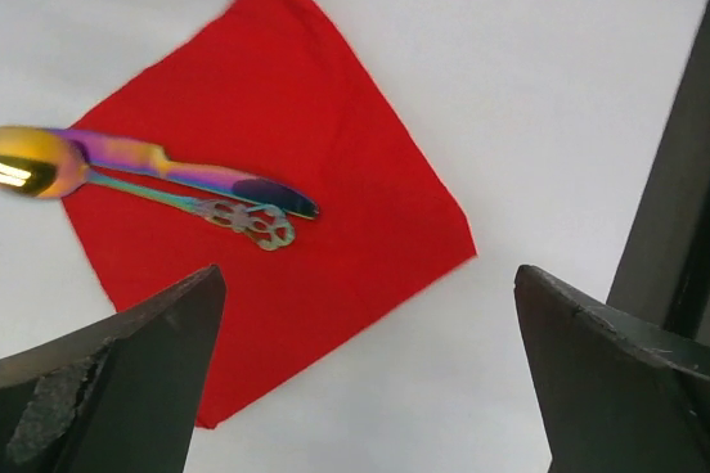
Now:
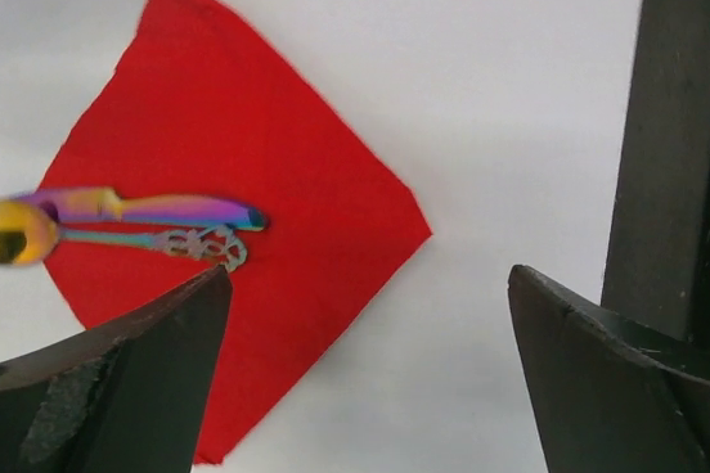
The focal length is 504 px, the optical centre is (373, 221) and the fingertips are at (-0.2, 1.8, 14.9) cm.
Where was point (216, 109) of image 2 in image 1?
[290, 100]
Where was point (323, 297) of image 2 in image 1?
[361, 290]
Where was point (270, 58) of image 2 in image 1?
[355, 69]
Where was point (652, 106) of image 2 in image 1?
[660, 190]
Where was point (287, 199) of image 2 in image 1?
[344, 197]
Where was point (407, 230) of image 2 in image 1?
[453, 247]
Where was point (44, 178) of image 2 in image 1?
[83, 118]
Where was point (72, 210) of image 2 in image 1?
[109, 156]
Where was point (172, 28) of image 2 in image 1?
[265, 18]
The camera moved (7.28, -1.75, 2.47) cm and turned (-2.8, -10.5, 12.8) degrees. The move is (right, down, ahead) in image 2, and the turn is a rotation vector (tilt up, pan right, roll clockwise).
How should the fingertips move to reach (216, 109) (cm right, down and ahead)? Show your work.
Same point in image 1: (290, 100)
Lens distortion: small
With the camera's turn undone = (290, 100) rotated by (2.8, 10.5, -12.8) degrees = (355, 87)
Parallax in x = 355 − 216 = 139 px
Pixels from centre = 355 − 373 = -18 px
Depth = (focal length × move right − pixels from centre × move ahead) / parallax = (504 × 7.28 − (-18) × 2.47) / 139 = (3669.12 − (-44.46)) / 139 = 3713.58 / 139 = 26.7 cm
Right of the camera = (x − centre x) × depth / focal length = (216 − 373) × 26.7 / 504 = -8.3 cm
Down from the camera = (y − centre y) × depth / focal length = (109 − 221) × 26.7 / 504 = -5.9 cm
From the fingertips = (right, down, depth) − fingertips = (-8.3, -5.9, 26.7) − (-0.2, 1.8, 14.9) = (-8.1, -7.7, 11.8) cm
Between the fingers? no
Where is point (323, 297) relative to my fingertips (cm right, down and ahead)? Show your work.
Same point in image 1: (361, 290)
Lens distortion: small
With the camera's turn undone = (361, 290) rotated by (2.8, 10.5, -12.8) degrees = (466, 257)
Parallax in x = 466 − 323 = 143 px
Pixels from centre = 466 − 373 = 93 px
Depth = (focal length × move right − pixels from centre × move ahead) / parallax = (504 × 7.28 − 93 × 2.47) / 143 = (3669.12 − 229.71) / 143 = 3439.41 / 143 = 24.1 cm
Right of the camera = (x − centre x) × depth / focal length = (323 − 373) × 24.1 / 504 = -2.4 cm
Down from the camera = (y − centre y) × depth / focal length = (297 − 221) × 24.1 / 504 = 3.6 cm
From the fingertips = (right, down, depth) − fingertips = (-2.4, 3.6, 24.1) − (-0.2, 1.8, 14.9) = (-2.2, 1.8, 9.2) cm
Between the fingers? no
